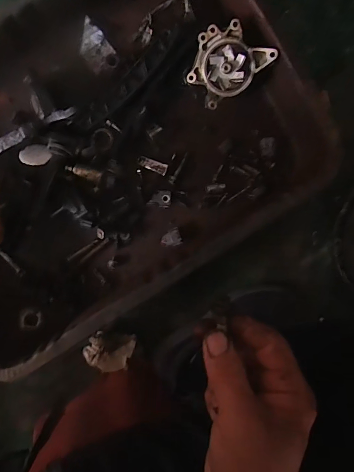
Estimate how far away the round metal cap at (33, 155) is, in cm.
55.5
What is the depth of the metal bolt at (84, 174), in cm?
56.0
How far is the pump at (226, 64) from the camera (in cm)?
51.3
